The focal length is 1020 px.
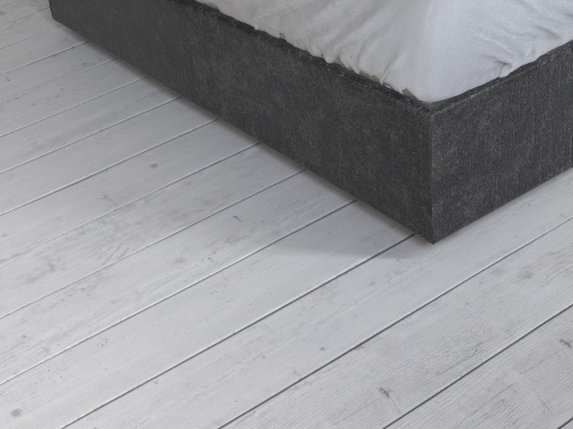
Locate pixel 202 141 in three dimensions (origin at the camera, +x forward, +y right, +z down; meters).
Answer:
(2.43, -0.20, -0.18)

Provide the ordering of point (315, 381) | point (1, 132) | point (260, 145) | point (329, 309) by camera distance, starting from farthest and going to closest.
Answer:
point (1, 132) → point (260, 145) → point (329, 309) → point (315, 381)

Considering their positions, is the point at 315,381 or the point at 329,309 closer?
the point at 315,381

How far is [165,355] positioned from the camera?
5.93 feet

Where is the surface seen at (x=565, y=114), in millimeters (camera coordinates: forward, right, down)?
(2030, 545, -196)

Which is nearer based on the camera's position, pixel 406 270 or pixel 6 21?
pixel 406 270

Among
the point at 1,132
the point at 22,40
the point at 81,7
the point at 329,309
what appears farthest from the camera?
the point at 22,40

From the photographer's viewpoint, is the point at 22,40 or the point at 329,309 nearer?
the point at 329,309

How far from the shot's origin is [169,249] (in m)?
2.07

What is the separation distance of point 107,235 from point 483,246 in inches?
30.4

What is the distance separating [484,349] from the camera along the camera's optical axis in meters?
1.75

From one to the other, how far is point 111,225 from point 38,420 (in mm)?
569

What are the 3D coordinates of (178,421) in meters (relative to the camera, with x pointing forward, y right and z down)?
(1.67, -0.18, 0.34)

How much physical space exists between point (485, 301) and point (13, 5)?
210cm

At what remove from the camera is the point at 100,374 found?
178 cm

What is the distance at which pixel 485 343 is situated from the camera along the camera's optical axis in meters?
1.76

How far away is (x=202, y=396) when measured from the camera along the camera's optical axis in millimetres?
1716

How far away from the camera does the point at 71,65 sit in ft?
9.42

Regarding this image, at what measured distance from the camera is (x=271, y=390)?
1715 mm

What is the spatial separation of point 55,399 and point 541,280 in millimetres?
895

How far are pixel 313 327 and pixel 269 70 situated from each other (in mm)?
611

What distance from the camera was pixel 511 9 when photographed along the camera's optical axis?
1.80m

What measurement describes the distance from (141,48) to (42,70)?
0.39 meters
